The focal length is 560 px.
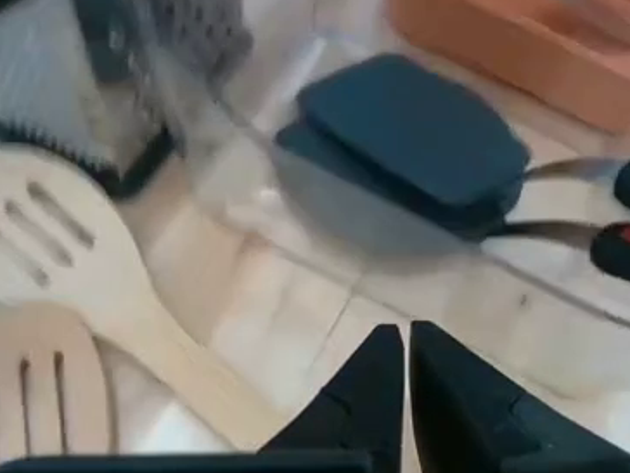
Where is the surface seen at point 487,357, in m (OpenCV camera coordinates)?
(0.080, 0.056, 0.253)

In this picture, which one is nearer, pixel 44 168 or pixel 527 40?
pixel 44 168

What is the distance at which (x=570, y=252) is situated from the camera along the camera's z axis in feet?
0.943

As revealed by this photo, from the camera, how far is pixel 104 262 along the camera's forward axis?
246 millimetres

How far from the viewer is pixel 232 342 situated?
9.42 inches

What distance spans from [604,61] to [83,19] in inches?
9.93

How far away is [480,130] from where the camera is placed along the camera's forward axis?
0.281 metres

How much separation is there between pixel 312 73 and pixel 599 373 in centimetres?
21.9

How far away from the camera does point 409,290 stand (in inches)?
10.39

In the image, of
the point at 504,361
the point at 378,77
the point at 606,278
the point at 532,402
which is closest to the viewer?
the point at 532,402

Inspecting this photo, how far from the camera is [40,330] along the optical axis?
23.3cm

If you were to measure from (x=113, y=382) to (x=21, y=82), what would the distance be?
12.4 cm

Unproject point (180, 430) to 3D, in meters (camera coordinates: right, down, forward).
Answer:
(-0.052, 0.076, 0.222)

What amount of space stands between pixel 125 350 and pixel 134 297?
0.023m

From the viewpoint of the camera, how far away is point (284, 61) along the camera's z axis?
0.322 metres

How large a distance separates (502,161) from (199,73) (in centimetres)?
15.2

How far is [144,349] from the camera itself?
0.773 feet

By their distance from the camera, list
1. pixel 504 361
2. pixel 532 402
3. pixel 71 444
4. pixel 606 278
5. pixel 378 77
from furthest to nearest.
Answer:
pixel 378 77 > pixel 606 278 > pixel 504 361 > pixel 71 444 > pixel 532 402

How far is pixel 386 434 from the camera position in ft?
0.207

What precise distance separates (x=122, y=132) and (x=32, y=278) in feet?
0.235

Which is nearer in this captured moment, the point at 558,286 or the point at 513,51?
the point at 558,286

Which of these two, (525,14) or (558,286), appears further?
(525,14)

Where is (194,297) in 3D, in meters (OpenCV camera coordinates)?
(-0.052, 0.026, 0.247)
